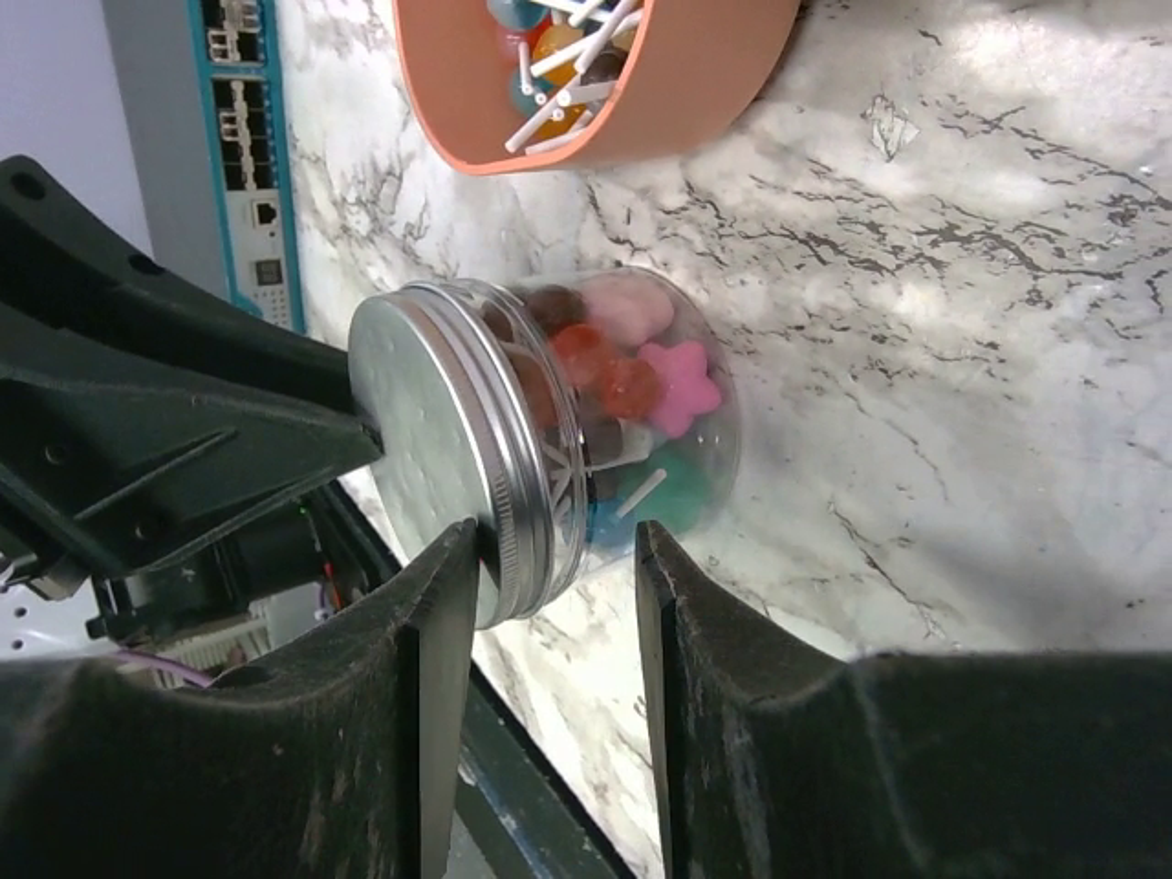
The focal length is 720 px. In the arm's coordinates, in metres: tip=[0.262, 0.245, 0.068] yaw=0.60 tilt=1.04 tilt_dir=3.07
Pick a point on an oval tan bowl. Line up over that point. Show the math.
Oval tan bowl: at (702, 63)
Going straight down, the gripper lands at: (563, 538)
Error right in the image ~ 0.012 m
Error up in the image ~ 0.090 m
Image right, in the arm's axes = (cos(yaw), sin(yaw)) = (cos(0.60), sin(0.60)) = (0.825, 0.565)
Image up, in the arm's axes = (-sin(yaw), cos(yaw)) = (-0.565, 0.825)
Move = error right * image right + error up * image up = 0.012 * (0.825, 0.565) + 0.090 * (-0.565, 0.825) = (-0.041, 0.081) m
Goal = tip + move = (0.262, 0.245) + (-0.041, 0.081) = (0.221, 0.326) m
Length of the move = sqrt((-0.041)**2 + 0.081**2) = 0.091 m
Lined up before moving (within 0.02 m)? 0.091 >= 0.02, so no
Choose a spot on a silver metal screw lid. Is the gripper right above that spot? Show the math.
Silver metal screw lid: at (433, 383)
Going straight down, the gripper lands at: (563, 538)
Error right in the image ~ -0.023 m
Error up in the image ~ 0.032 m
Image right, in the arm's axes = (cos(yaw), sin(yaw)) = (cos(0.60), sin(0.60)) = (0.825, 0.565)
Image up, in the arm's axes = (-sin(yaw), cos(yaw)) = (-0.565, 0.825)
Move = error right * image right + error up * image up = -0.023 * (0.825, 0.565) + 0.032 * (-0.565, 0.825) = (-0.037, 0.013) m
Goal = tip + move = (0.262, 0.245) + (-0.037, 0.013) = (0.225, 0.258) m
Length of the move = sqrt((-0.037)**2 + 0.013**2) = 0.039 m
Lined up (within 0.02 m)? 0.039 >= 0.02, so no
